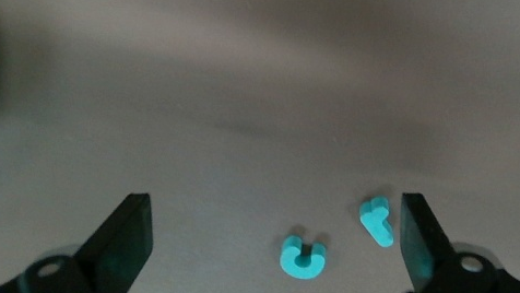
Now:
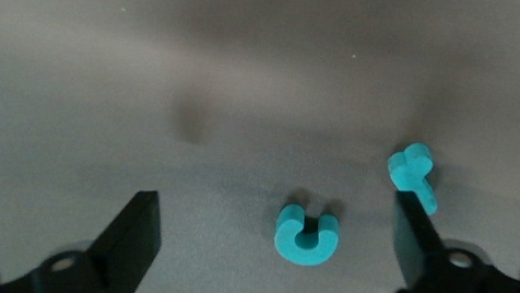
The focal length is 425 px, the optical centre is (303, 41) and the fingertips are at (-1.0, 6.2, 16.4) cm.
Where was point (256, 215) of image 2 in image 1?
[266, 243]
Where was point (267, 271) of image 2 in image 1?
[274, 282]
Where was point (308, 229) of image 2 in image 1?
[304, 253]
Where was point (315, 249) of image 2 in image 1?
[308, 267]
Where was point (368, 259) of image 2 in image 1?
[348, 275]
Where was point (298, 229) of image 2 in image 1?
[296, 253]
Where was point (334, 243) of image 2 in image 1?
[322, 263]
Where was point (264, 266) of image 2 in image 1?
[273, 278]
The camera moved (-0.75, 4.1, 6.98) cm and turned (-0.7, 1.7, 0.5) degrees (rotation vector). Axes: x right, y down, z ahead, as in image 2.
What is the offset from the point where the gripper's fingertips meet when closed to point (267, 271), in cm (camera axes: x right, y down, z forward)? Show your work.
In image 1: (274, 282)
Lens distortion: small
With the camera's turn undone = (274, 282) rotated by (0.7, -1.7, -0.5) degrees = (264, 276)
Shift in y = 276 - 271 = 5 px, too small to triangulate
Depth by eye: about 18.1 cm
Right of the camera = (x - centre x) * depth / focal length = (267 - 303) * 18.1 / 425 = -1.5 cm
Down from the camera = (y - centre y) * depth / focal length = (271 - 41) * 18.1 / 425 = 9.8 cm
From the fingertips = (right, down, depth) - fingertips = (-1.5, 9.8, 18.1) - (-1.0, 6.2, 16.4) = (-0.5, 3.6, 1.7) cm
Would closing now pinch that exact spot? no
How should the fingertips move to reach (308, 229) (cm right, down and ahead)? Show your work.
In image 1: (304, 253)
Lens distortion: small
With the camera's turn undone = (304, 253) rotated by (0.7, -1.7, -0.5) degrees = (293, 247)
Shift in y = 247 - 229 = 18 px
Pixels from centre = 247 - 41 = 206 px
Depth = (focal length * move down - pixels from centre * move ahead) / shift = (425 * 4.1 - 206 * 6.98) / 18 = (1742.5 - 1437.88) / 18 = 304.62 / 18 = 16.9 cm
Right of the camera = (x - centre x) * depth / focal length = (308 - 303) * 16.9 / 425 = 0.2 cm
Down from the camera = (y - centre y) * depth / focal length = (229 - 41) * 16.9 / 425 = 7.5 cm
From the fingertips = (right, down, depth) - fingertips = (0.2, 7.5, 16.9) - (-1.0, 6.2, 16.4) = (1.2, 1.3, 0.5) cm
Would closing now pinch that exact spot? maybe
